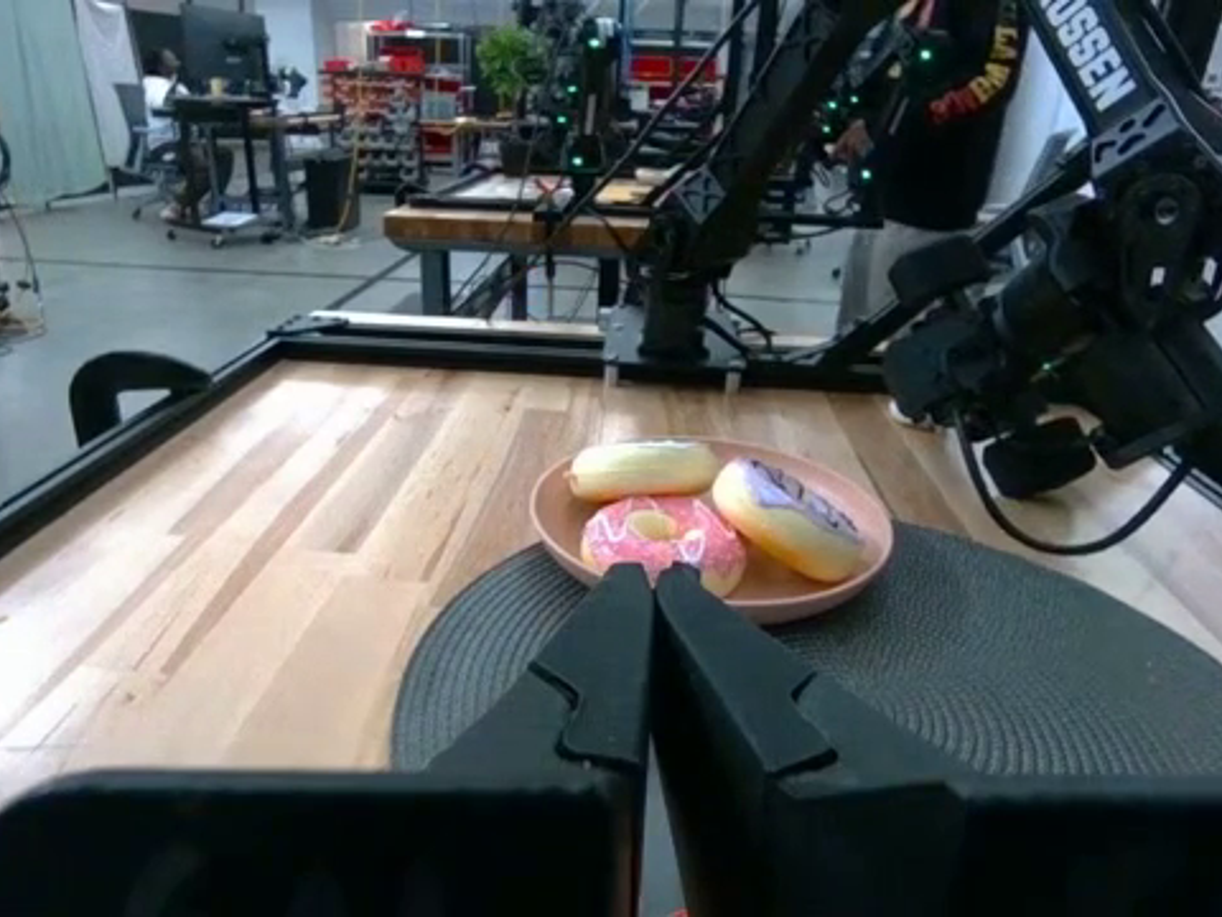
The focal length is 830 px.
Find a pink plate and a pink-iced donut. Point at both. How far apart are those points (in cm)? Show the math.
Pink plate: pixel (777, 597), depth ≈ 39.8 cm
Pink-iced donut: pixel (655, 533), depth ≈ 40.2 cm
Difference across the image ≈ 6.6 cm
Depth difference = 40.2 − 39.8 = 0.4 cm
Straight-line distance = √(difference across the image² + depth difference²) = √(6.6² + 0.4²) = 6.6 cm
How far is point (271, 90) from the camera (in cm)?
439.0
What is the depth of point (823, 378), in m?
0.734
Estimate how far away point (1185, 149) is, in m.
0.390
